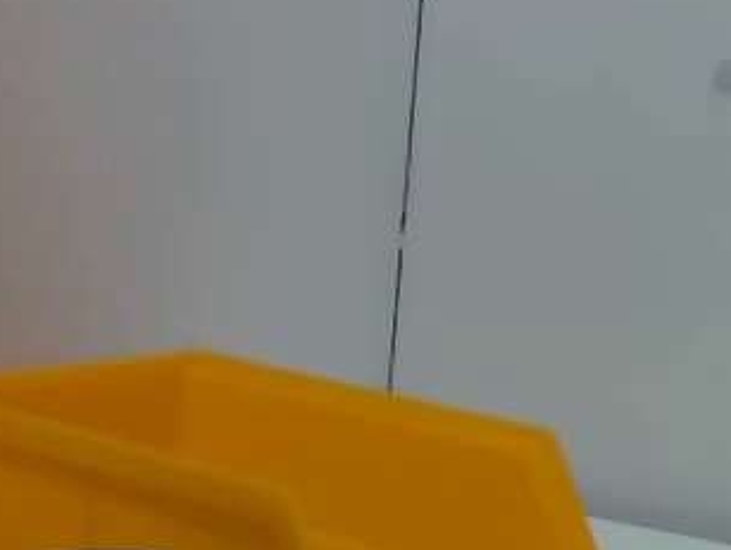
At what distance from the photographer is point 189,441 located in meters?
0.595

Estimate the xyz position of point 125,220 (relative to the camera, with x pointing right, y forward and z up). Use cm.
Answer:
(-10.2, 62.3, 2.3)

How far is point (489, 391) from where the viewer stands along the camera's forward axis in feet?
2.837

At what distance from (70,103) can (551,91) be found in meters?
0.339

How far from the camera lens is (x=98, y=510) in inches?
17.67

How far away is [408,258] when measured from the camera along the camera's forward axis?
870mm

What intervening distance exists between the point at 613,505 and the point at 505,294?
141mm

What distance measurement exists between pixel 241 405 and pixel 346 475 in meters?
0.058

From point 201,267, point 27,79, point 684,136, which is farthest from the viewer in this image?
point 684,136

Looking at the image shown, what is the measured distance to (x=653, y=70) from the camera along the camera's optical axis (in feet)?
2.676

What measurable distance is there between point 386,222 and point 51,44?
1.063 ft

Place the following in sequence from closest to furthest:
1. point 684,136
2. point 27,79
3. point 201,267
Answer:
point 27,79, point 201,267, point 684,136

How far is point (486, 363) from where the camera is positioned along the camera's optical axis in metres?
0.864

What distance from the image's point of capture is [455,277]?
86.3 cm

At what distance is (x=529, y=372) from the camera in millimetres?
856

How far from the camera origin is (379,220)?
33.32 inches

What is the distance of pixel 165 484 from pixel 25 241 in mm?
176

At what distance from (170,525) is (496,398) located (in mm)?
457

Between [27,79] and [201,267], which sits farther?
[201,267]

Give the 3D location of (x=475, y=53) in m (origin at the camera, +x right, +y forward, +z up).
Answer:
(0.064, 0.845, 0.128)

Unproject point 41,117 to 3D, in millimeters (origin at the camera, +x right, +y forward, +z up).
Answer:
(-124, 567, 60)

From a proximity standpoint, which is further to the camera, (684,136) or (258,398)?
(684,136)

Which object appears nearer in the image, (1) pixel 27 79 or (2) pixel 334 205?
(1) pixel 27 79
